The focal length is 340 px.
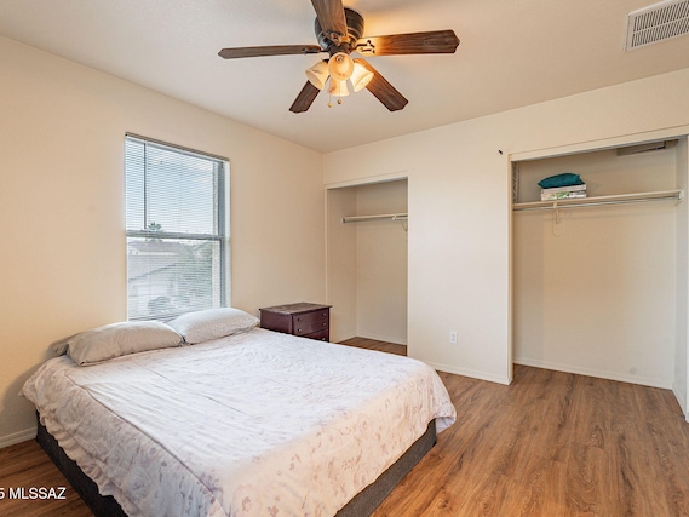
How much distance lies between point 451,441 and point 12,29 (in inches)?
152

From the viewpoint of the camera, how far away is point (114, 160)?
2662 millimetres

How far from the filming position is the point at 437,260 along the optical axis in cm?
373

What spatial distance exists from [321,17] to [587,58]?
2005mm

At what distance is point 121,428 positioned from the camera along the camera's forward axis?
1.44 metres

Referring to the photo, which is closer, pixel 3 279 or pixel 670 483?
pixel 670 483

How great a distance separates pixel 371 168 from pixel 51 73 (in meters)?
3.00

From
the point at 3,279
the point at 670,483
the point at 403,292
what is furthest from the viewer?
the point at 403,292

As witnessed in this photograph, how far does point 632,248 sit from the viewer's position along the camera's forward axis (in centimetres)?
326

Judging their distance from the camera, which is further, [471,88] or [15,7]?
[471,88]

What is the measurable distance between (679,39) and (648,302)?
2.23 meters

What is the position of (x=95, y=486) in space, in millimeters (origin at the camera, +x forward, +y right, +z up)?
(1589, -1156, -1057)

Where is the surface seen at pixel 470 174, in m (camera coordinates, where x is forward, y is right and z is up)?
(3.50, 1.30, 0.86)

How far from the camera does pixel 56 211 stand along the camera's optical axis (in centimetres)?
239

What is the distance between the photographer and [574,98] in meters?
2.93

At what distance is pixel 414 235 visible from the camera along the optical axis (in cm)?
389

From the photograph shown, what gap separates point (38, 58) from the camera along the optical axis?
2.32 m

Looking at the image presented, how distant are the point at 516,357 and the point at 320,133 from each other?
3428mm

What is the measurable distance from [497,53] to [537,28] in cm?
29

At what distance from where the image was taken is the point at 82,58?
7.94 feet

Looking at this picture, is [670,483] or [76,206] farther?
[76,206]

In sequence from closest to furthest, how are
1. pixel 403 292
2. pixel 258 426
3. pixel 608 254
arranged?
pixel 258 426 → pixel 608 254 → pixel 403 292

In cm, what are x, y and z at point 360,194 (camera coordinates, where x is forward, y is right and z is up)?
(515, 24, 97)
